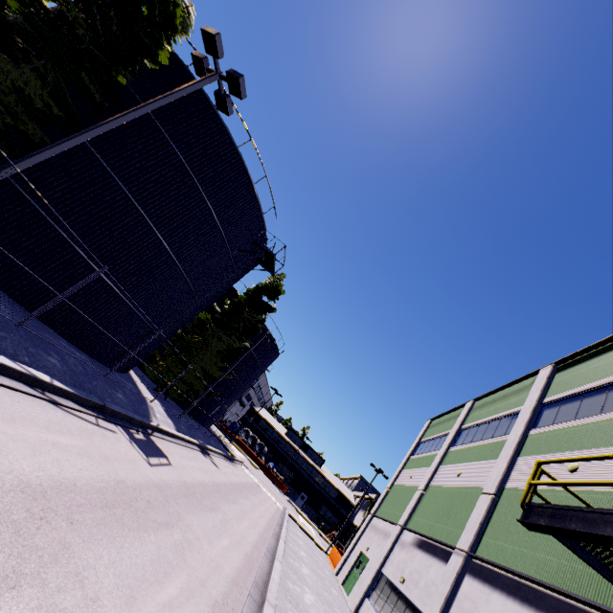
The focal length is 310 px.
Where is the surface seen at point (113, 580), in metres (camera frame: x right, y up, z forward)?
(-2.83, -4.03, 4.50)

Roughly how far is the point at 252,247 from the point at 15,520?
58.9ft

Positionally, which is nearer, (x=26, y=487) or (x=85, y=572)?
(x=85, y=572)

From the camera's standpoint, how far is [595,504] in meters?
8.54

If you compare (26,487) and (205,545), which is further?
(205,545)

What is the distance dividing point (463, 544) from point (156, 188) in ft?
66.1

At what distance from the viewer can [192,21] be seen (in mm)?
13453

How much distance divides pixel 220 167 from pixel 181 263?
5541 millimetres

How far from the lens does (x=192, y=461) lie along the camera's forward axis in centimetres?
1558

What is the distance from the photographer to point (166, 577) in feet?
18.5

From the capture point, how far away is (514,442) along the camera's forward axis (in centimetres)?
1377

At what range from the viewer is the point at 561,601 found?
7562mm

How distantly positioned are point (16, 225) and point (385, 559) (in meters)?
24.4

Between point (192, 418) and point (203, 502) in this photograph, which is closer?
point (203, 502)

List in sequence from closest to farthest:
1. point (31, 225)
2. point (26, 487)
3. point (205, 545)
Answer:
point (26, 487) → point (205, 545) → point (31, 225)

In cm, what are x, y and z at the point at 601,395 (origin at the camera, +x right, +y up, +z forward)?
(1106, -333, 1151)

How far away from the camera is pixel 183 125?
1484 centimetres

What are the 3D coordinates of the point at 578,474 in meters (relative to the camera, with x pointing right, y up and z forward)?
(8.65, -5.33, 9.73)

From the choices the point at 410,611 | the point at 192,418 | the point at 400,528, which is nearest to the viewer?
the point at 410,611

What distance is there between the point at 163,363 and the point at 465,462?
23865 mm

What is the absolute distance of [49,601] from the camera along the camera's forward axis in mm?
3441

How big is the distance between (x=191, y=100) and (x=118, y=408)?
14.4 meters

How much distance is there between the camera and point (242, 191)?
1752 cm
